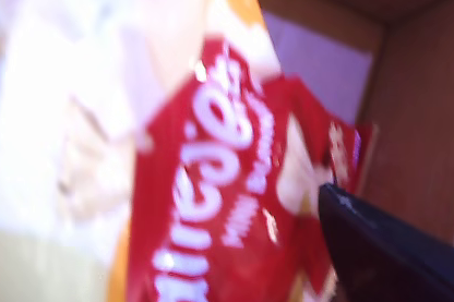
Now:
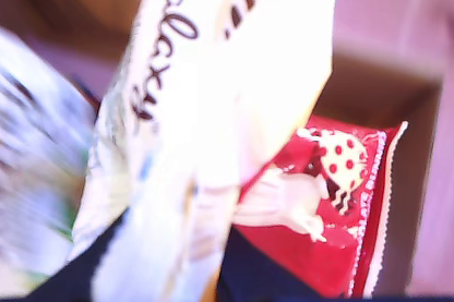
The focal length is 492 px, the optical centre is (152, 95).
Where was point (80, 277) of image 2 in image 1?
on the gripper
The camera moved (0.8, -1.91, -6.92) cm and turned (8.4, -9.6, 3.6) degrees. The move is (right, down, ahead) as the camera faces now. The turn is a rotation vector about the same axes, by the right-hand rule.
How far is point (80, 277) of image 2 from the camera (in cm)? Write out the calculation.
Same point in image 1: it moves with the camera, so can't triangulate
Estimated depth: about 8.0 cm
